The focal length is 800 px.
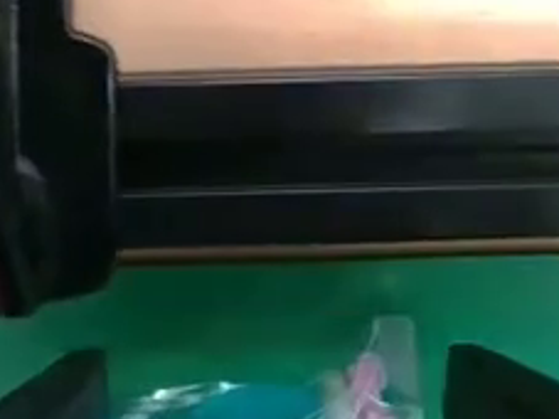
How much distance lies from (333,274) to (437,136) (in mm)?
26

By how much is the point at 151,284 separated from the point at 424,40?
51 mm

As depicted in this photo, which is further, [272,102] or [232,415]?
[232,415]

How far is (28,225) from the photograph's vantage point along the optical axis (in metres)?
0.090

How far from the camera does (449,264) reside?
119mm

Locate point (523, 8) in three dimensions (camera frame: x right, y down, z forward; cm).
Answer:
(3.1, -2.6, 10.7)

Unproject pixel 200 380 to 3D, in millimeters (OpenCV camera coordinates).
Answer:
(-12, 26, 120)

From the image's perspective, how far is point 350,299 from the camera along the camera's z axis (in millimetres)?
119

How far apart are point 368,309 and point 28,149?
57 mm

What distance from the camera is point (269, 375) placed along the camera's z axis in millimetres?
121

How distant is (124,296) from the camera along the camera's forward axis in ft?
0.383

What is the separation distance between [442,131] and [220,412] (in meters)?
0.053

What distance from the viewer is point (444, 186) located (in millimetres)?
107

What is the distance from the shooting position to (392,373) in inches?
4.76

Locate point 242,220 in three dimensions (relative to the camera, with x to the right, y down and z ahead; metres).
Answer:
(-0.005, 0.002, 0.105)

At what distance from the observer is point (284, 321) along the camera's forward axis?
120mm

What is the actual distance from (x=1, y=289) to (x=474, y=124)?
6.2cm

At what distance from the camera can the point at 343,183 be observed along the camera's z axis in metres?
0.106
